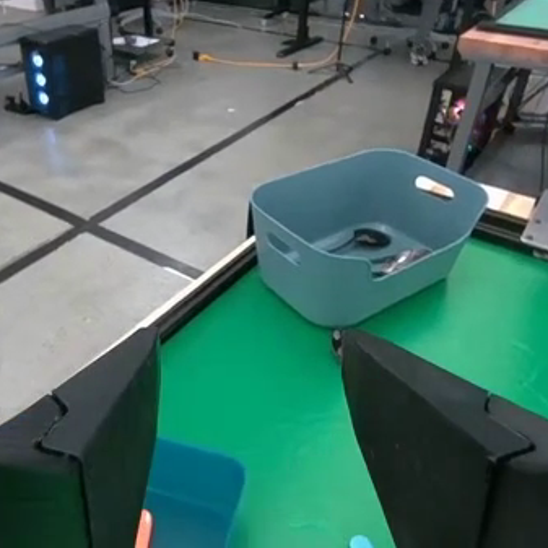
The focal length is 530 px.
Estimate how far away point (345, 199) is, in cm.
74.1
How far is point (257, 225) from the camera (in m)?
0.620
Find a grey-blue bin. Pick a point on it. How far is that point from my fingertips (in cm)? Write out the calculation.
Where the fingertips would meet: pixel (252, 352), depth ≈ 11.0 cm
Grey-blue bin: pixel (355, 192), depth ≈ 74.8 cm
Ahead = object depth − fingertip depth = 74.8 − 11.0 = 63.8 cm
Right of the fingertips ≈ 20.5 cm
Down from the fingertips ≈ -11.5 cm
Total distance = √(ahead² + right² + down²) = √(63.8² + 20.5² + (-11.5)²) = 68.0 cm
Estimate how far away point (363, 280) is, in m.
0.552
